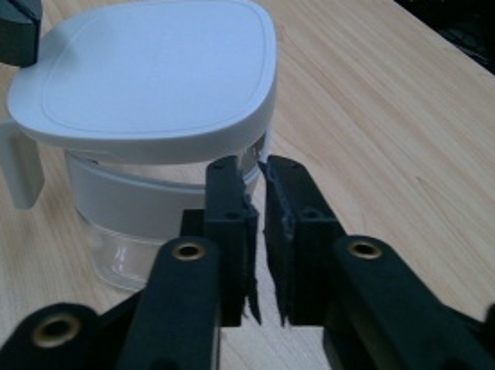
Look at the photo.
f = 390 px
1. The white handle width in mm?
16 mm.
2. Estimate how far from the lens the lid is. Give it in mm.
127 mm.
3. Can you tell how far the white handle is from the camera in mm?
157 mm.
